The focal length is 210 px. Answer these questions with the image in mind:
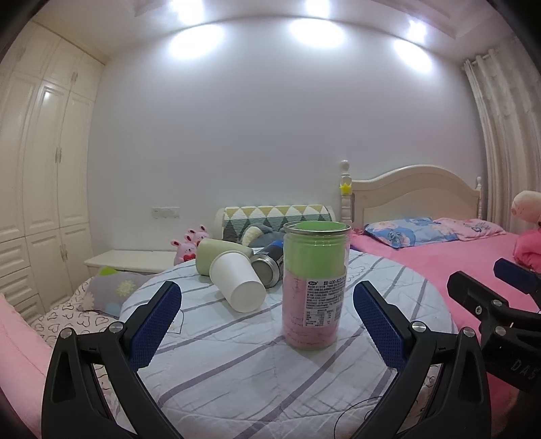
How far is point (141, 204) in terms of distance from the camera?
1.439 meters

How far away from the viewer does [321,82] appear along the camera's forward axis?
1261 millimetres

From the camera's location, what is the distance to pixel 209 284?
365 millimetres

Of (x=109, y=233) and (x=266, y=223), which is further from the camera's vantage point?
(x=109, y=233)

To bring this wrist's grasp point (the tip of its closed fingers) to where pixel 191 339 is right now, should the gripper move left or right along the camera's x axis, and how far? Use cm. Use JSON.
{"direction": "left", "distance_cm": 8.5}

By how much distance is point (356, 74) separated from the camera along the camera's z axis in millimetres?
1233

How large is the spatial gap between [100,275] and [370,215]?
1865mm

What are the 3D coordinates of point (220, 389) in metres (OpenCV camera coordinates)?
(-0.038, 0.143, 0.132)

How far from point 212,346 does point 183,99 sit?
5.407 ft

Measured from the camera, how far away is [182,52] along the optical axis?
123.3cm

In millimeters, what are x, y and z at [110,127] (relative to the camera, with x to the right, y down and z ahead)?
(-1386, -847, 1341)

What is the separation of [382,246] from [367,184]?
0.486 metres

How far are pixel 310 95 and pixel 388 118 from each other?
2.134 feet

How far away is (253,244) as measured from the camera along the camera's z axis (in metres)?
1.100

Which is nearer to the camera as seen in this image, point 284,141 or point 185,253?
point 185,253

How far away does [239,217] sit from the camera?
125.4 centimetres

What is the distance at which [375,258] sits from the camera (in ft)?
1.476

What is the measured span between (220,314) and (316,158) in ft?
4.237

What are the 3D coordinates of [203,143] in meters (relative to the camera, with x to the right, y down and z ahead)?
(-0.441, -0.556, 1.356)

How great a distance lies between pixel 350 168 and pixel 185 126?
1.223 m

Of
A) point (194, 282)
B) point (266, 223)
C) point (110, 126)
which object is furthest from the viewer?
point (110, 126)

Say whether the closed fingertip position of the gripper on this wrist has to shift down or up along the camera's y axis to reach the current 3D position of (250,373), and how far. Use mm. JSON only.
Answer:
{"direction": "down", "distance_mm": 105}

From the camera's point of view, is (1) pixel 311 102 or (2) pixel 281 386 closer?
(2) pixel 281 386

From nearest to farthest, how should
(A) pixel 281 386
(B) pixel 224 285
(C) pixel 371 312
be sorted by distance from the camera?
(C) pixel 371 312
(A) pixel 281 386
(B) pixel 224 285

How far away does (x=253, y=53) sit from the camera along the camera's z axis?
1236 millimetres

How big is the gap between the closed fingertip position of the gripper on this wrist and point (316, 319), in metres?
0.094

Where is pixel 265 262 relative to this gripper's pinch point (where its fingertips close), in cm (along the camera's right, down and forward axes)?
(0.0, 3.3, 21.9)
